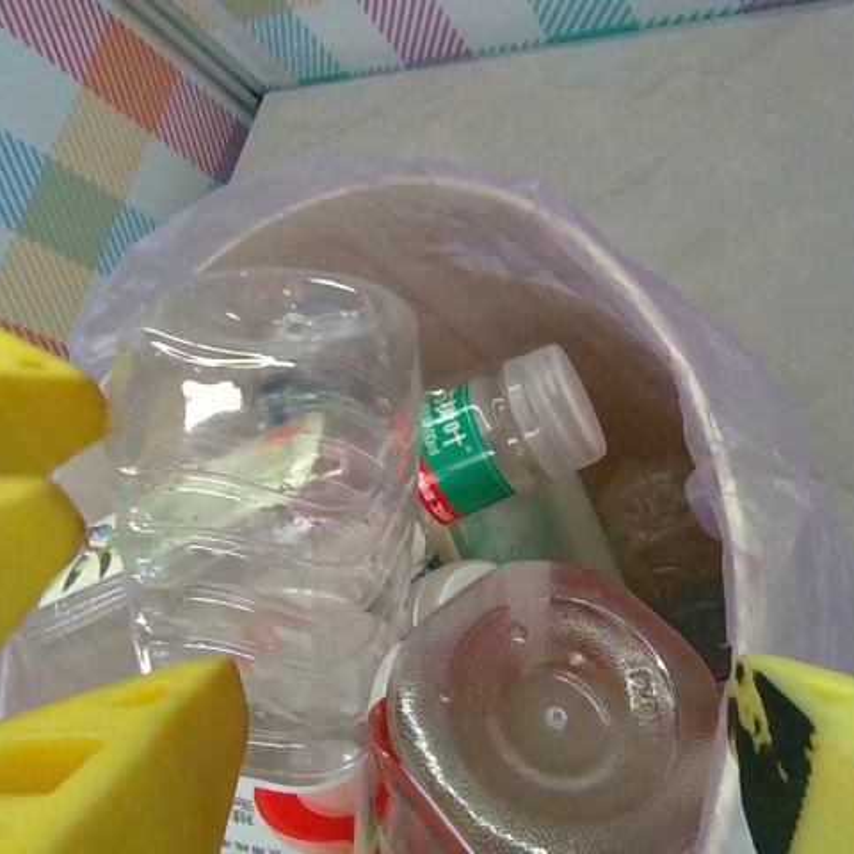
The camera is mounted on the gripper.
Operator: Is the target, the bin near (749, 461), left or right of where the fingers are?
1) left 2) right
Robot: 2
Operator: how much further forward from the gripper tips to the red-labelled bottle near (545, 714)
1) 10.8 inches 2) 2.7 inches 3) 1.3 inches 4) 5.4 inches
Robot: 3
Operator: How far must I translate sideways so my jaws align with the red-labelled bottle near (545, 714)?
Robot: 0.5 inches to the right.
Operator: Tool tip moves 4 inches along its heading. Still short of the bin near (749, 461) afterwards?
1) No 2) Yes
Robot: 1
Operator: up or down, gripper frame, gripper line to the red-labelled bottle near (545, 714), how far
1) 1.6 inches down 2) 1.6 inches up
Robot: 1
